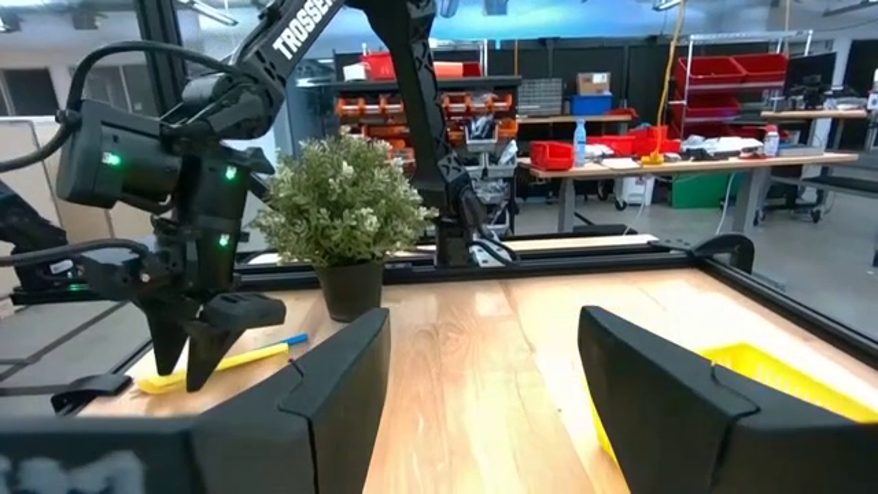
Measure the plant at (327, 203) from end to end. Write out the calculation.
Actual span ≈ 17.7 cm
Opposite edges: (257, 217), (412, 187)
Apparent span = √((412 − 257)² + (217 − 187)²) = 158 px
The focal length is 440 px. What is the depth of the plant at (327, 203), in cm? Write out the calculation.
Depth = focal length × actual span ÷ apparent span = 440 × 17.7 ÷ 158 = 49.3 cm
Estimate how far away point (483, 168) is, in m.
2.224
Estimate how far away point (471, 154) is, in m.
2.235
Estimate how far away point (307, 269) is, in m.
0.667
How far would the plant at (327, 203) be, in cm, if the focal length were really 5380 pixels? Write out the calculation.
Depth = focal length × actual span ÷ apparent span = 5380 × 17.7 ÷ 158 = 602.7 cm
